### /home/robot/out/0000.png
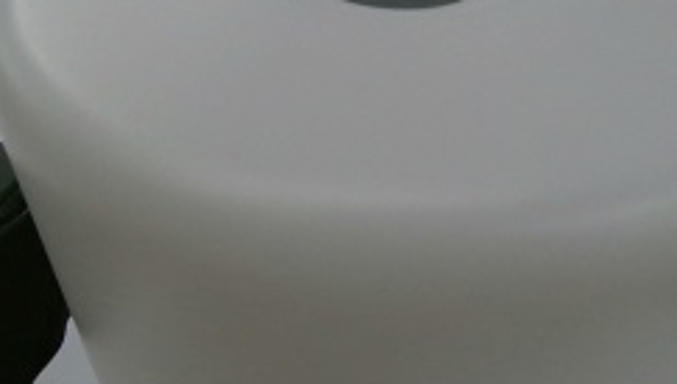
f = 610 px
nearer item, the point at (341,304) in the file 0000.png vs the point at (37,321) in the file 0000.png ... the point at (341,304) in the file 0000.png
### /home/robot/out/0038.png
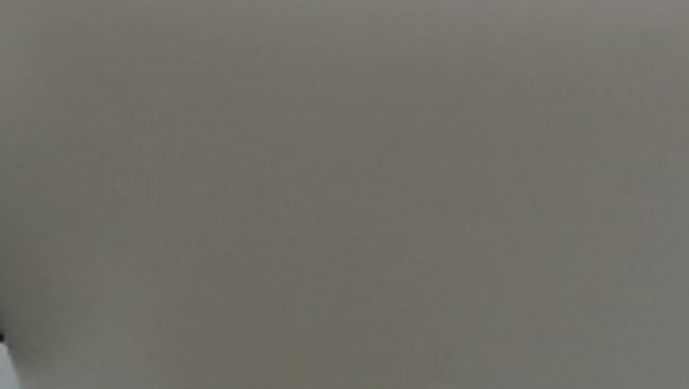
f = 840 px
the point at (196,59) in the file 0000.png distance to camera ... 5.1 centimetres
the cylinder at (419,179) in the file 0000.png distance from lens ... 4.4 centimetres
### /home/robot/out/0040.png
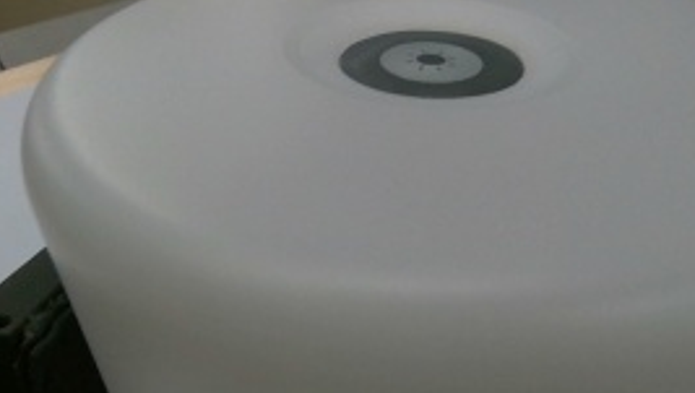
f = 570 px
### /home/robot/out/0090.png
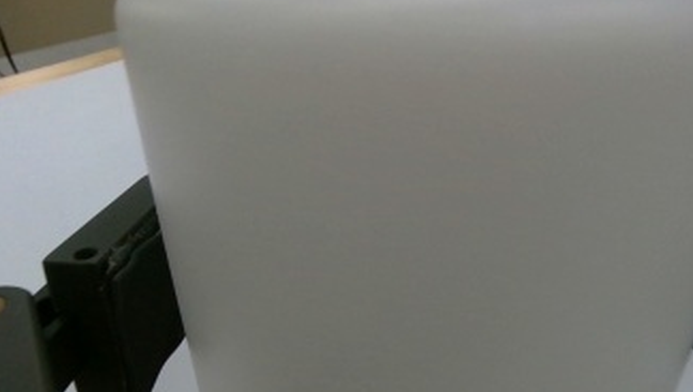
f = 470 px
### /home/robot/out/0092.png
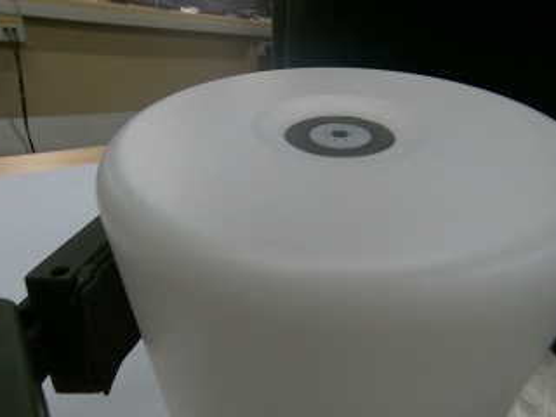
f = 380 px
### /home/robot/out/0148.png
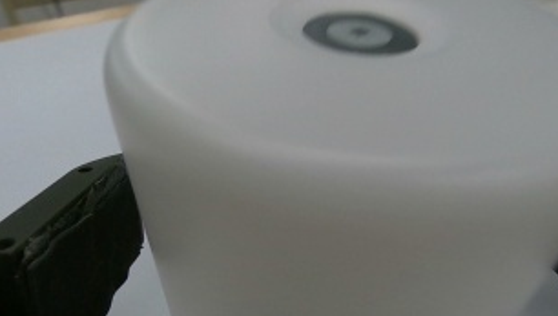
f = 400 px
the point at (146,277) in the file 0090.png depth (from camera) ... 7.4 centimetres
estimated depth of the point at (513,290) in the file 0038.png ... 5.4 centimetres
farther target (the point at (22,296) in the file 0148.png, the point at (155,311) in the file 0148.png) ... the point at (155,311) in the file 0148.png
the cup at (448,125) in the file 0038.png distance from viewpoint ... 4.7 centimetres
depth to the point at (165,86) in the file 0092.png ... 163.8 centimetres
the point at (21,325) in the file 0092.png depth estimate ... 6.3 centimetres
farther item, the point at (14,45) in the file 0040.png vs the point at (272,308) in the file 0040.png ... the point at (14,45) in the file 0040.png
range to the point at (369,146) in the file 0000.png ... 4.6 centimetres
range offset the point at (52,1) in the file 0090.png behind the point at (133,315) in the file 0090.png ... 124.9 centimetres
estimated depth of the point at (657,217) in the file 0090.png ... 4.9 centimetres
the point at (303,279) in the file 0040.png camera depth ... 4.6 centimetres
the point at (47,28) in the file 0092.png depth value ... 130.9 centimetres
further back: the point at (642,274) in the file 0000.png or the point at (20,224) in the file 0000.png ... the point at (20,224) in the file 0000.png
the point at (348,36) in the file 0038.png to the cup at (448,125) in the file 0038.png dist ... 0.8 centimetres
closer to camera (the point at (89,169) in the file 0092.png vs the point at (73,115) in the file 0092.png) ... the point at (89,169) in the file 0092.png
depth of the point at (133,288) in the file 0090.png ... 7.1 centimetres
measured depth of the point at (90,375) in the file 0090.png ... 7.3 centimetres
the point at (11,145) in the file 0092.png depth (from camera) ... 144.2 centimetres
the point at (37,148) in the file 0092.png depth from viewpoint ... 146.8 centimetres
